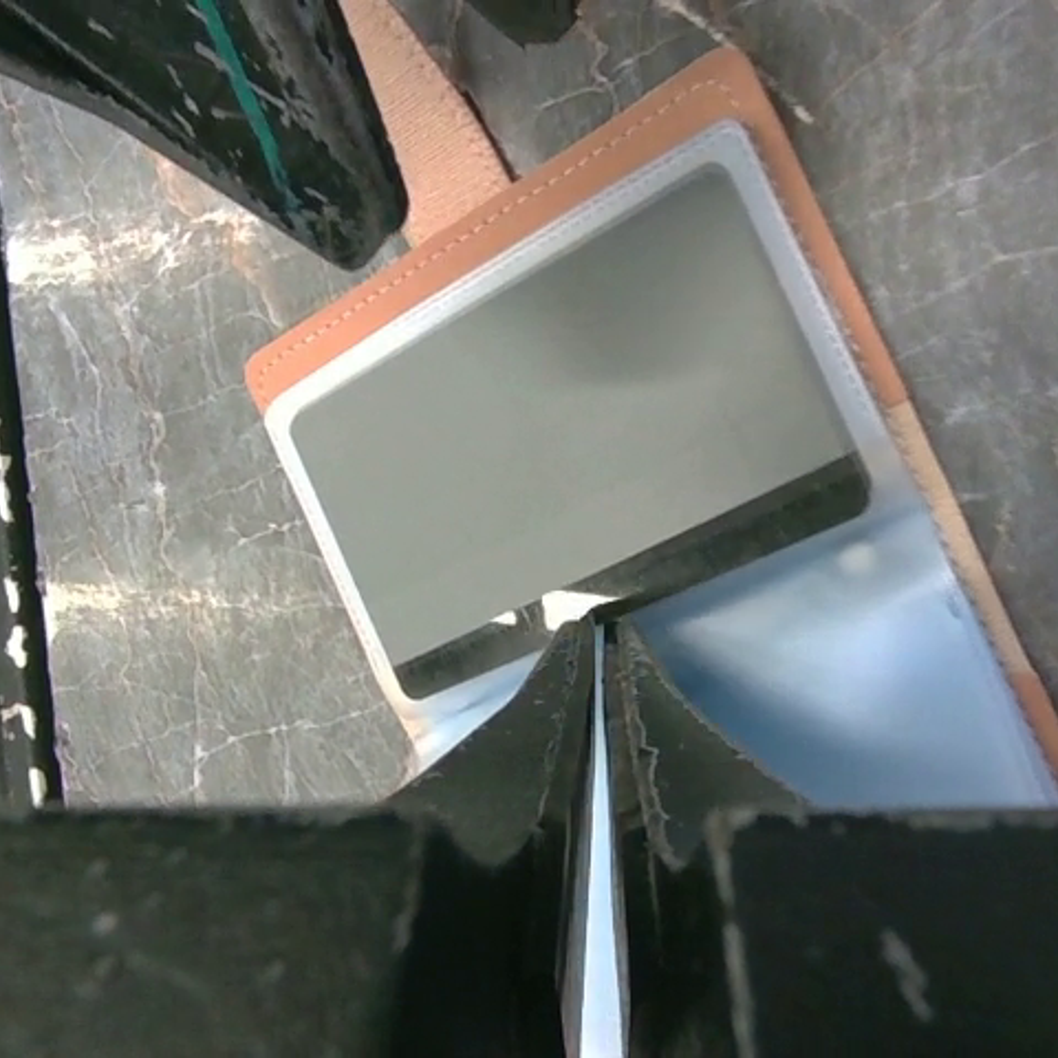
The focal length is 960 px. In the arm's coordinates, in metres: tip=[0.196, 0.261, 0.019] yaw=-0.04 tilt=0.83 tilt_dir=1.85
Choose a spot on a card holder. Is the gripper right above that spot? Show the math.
Card holder: pixel (589, 417)
Going straight down, the gripper lands at: (623, 623)
Error right in the picture ≈ -0.003 m
Error up in the picture ≈ 0.034 m
Picture right, in the arm's axes = (cos(yaw), sin(yaw)) = (cos(-0.04), sin(-0.04)) = (0.999, -0.040)
Picture up, in the arm's axes = (-sin(yaw), cos(yaw)) = (0.040, 0.999)
Move = error right * picture right + error up * picture up = -0.003 * (0.999, -0.040) + 0.034 * (0.040, 0.999) = (-0.002, 0.034) m
Target = tip + move = (0.196, 0.261) + (-0.002, 0.034) = (0.194, 0.295) m
Distance to move = sqrt((-0.002)^2 + 0.034^2) = 0.034 m
Lined up (within 0.02 m)? 0.034 >= 0.02, so no
